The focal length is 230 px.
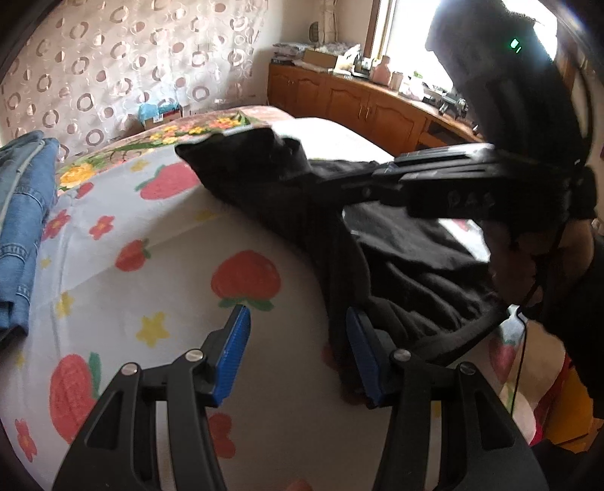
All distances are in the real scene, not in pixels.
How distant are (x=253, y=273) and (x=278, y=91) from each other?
2.087 meters

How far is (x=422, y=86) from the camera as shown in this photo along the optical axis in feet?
3.496

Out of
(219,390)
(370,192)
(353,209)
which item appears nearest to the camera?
(219,390)

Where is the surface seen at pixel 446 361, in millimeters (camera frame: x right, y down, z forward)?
(96, 72, 116)

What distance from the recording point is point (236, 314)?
10.7cm

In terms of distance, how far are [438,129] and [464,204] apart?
1.290m

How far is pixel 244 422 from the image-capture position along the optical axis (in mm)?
100

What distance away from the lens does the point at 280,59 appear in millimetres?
1502

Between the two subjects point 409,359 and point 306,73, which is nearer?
point 409,359

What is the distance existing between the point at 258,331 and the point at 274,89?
219.0 cm

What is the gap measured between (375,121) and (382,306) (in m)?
1.402

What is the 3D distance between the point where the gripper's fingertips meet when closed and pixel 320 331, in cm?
2.3

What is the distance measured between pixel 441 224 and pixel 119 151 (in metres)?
1.278

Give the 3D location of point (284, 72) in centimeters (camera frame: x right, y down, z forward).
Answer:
(-12.8, -149.4, 151.8)

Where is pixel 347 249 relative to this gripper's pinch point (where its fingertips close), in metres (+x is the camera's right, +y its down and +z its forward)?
(0.027, -0.036, 0.000)

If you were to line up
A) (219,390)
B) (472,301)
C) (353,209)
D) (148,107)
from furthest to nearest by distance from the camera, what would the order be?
(148,107)
(353,209)
(472,301)
(219,390)

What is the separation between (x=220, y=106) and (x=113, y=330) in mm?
2036

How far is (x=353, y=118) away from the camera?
1297 millimetres

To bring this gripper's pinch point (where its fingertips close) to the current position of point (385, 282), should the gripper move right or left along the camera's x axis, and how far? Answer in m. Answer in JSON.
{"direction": "right", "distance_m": 0.060}

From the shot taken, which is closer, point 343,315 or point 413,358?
point 413,358

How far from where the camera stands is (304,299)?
15.6 centimetres

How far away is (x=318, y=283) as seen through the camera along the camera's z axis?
0.536 feet

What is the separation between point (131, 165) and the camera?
24.7 cm

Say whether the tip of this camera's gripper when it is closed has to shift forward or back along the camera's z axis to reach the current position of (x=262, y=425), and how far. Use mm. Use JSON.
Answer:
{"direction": "back", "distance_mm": 30}

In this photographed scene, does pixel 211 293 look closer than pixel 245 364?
No

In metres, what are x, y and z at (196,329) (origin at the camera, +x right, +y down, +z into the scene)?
(-0.066, 0.051, 0.132)

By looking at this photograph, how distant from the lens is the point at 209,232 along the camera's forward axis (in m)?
0.185
